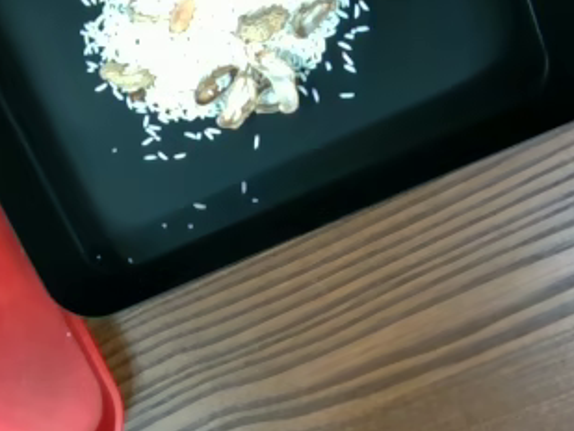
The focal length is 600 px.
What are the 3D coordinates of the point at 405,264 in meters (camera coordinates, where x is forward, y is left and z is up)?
(0.325, -0.060, -0.026)

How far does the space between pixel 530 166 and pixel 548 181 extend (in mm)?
12

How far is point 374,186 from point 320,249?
45 mm

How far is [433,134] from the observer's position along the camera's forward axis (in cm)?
30.8

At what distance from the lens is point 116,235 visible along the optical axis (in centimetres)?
31.2

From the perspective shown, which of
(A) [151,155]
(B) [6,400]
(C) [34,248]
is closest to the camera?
(C) [34,248]

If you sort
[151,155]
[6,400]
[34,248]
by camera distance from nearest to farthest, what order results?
[34,248], [151,155], [6,400]

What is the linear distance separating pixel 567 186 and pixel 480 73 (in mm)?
72

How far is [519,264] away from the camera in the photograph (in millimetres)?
328

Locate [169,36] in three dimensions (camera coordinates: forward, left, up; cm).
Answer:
(28.6, 5.6, 8.6)

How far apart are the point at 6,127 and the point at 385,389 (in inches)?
9.75

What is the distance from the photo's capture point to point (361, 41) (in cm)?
29.5

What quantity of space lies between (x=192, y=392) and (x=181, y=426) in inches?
0.92

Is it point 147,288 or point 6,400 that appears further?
point 6,400

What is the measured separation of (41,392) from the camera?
1.090 feet

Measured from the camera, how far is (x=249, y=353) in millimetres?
334

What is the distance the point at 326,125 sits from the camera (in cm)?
30.4

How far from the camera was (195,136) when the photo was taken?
0.990 ft

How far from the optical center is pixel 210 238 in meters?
0.31

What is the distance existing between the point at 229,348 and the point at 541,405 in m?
0.17

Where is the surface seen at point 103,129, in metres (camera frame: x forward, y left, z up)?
(0.299, 0.094, 0.044)

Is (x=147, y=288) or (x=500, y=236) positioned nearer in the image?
(x=147, y=288)

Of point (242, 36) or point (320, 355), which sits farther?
point (320, 355)
